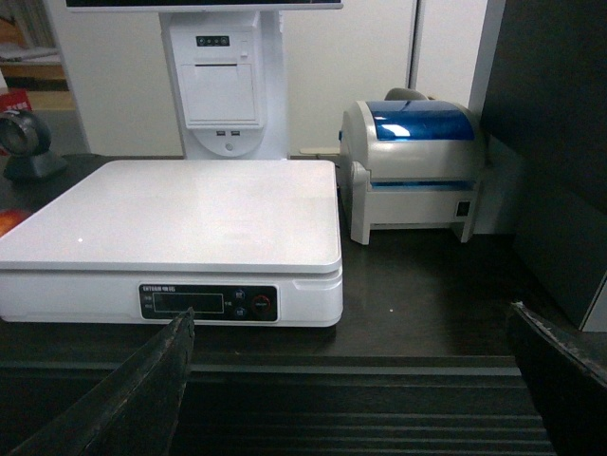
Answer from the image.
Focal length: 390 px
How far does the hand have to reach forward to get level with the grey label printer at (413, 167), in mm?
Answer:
391 mm.
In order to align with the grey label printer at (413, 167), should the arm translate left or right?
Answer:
Right.
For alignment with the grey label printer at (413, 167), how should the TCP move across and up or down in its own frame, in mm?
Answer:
115 mm to the right / 98 mm down.
